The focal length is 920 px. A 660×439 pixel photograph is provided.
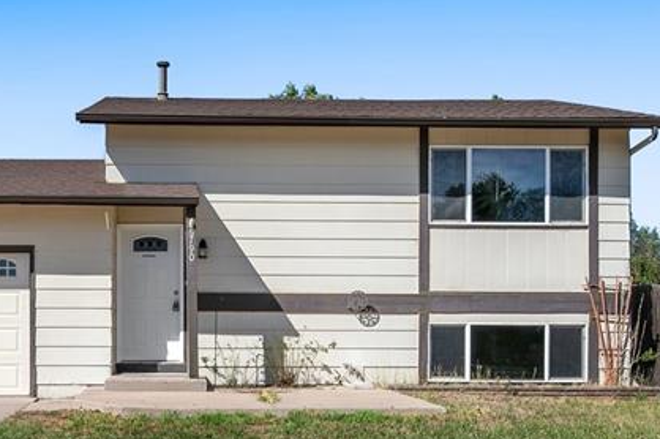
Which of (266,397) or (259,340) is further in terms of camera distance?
(259,340)

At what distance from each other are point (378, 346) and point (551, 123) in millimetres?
4308

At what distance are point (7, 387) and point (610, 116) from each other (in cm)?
1009

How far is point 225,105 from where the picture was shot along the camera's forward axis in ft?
51.1

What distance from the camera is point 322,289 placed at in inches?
582

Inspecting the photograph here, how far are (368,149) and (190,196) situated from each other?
130 inches

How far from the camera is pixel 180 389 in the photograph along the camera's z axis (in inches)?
496

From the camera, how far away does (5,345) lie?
13189 millimetres

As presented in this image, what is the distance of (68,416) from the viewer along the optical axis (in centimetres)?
1002

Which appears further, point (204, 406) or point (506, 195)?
point (506, 195)

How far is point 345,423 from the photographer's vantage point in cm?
976

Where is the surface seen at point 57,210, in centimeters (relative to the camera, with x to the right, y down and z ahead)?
(-406, -15, 1344)

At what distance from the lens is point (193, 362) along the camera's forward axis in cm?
1340

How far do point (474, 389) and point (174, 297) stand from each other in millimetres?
4827

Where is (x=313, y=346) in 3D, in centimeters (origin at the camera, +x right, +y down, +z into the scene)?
(-28, 202, 1462)

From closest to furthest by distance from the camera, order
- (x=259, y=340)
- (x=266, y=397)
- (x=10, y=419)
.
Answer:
(x=10, y=419), (x=266, y=397), (x=259, y=340)

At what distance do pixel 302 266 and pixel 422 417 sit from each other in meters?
4.65

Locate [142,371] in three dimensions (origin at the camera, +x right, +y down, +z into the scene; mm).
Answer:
(-2895, 2343, 13890)

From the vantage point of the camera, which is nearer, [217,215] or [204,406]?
[204,406]

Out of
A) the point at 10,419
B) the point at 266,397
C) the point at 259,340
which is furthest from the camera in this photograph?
the point at 259,340

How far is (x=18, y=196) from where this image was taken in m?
12.9

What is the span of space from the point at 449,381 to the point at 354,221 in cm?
293

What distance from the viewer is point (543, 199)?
15.6m
